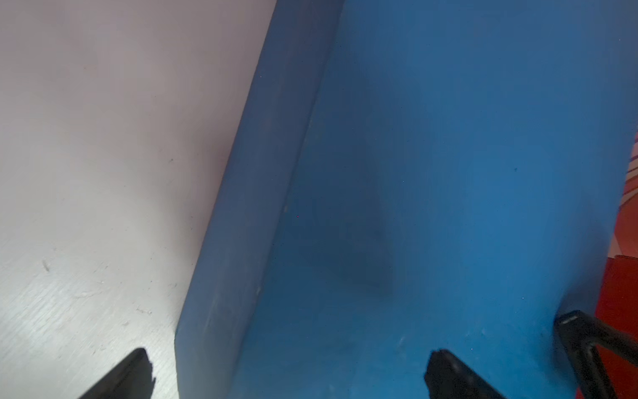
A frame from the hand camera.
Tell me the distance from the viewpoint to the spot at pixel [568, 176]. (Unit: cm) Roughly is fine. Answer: 17
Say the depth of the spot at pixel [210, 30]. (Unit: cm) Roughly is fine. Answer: 18
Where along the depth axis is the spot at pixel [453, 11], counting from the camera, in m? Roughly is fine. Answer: 0.12
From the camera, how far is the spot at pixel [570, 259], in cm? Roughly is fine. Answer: 19
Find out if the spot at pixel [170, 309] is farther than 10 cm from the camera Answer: Yes.
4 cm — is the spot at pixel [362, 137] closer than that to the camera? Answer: No.
